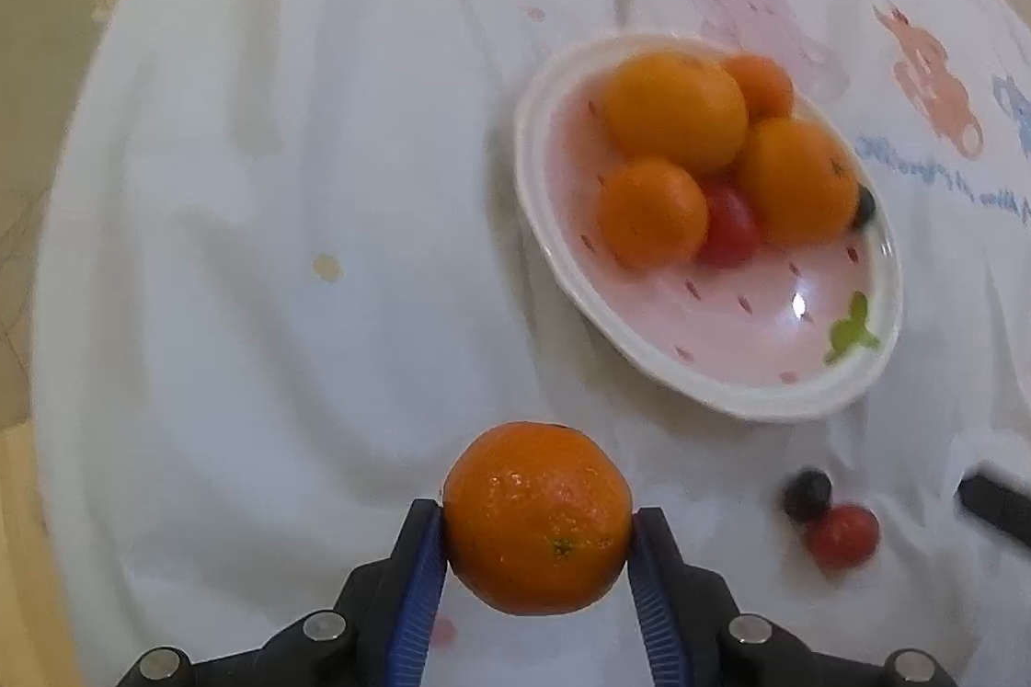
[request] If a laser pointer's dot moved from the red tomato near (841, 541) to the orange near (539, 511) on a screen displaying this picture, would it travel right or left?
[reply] left
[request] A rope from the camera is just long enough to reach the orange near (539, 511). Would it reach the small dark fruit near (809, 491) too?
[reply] no
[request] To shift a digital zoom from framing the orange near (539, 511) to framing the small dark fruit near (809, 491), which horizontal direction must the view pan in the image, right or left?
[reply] right
